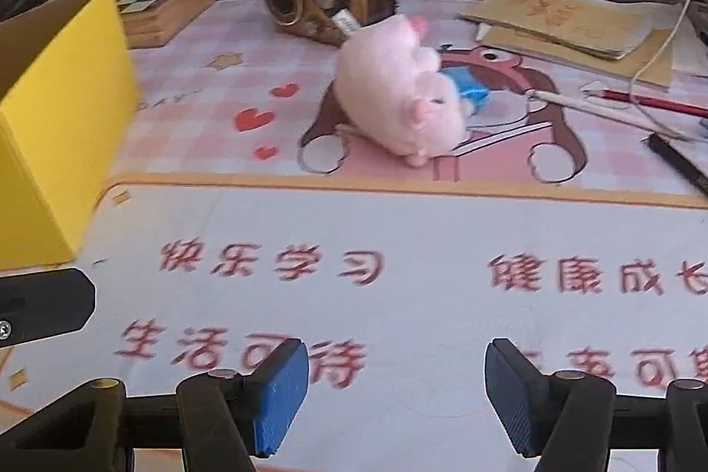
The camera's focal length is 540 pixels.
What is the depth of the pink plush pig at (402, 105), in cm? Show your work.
Physical size ~ 10.3 cm
Edges: (362, 28), (430, 159)
Size in pixels = sqrt((430 - 362)**2 + (159 - 28)**2) = 148 px
Depth = focal length * physical size / size in pixels = 540 * 10.3 / 148 = 37.6 cm
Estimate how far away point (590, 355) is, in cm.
25.6
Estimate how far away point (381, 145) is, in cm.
38.9
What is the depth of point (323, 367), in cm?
25.8
